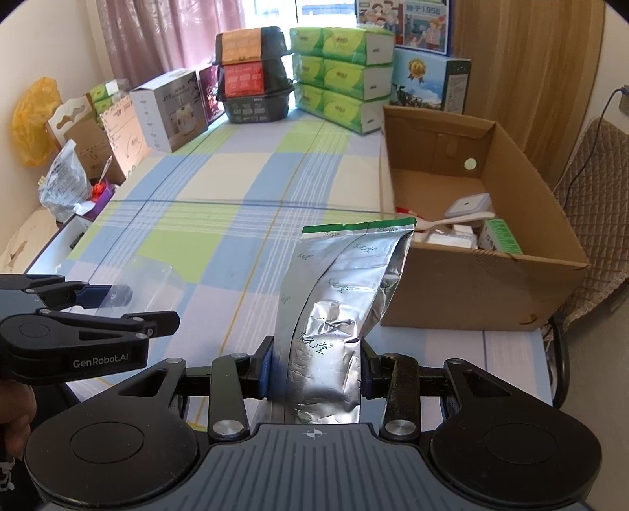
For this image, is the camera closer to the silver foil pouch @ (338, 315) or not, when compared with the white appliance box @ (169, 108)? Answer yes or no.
yes
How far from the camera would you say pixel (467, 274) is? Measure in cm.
23.5 cm
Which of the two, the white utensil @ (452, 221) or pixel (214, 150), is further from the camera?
pixel (214, 150)
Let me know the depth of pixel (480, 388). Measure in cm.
7.2 cm
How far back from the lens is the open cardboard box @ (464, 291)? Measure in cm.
25.2 cm
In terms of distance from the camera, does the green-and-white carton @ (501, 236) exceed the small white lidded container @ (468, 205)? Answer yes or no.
no
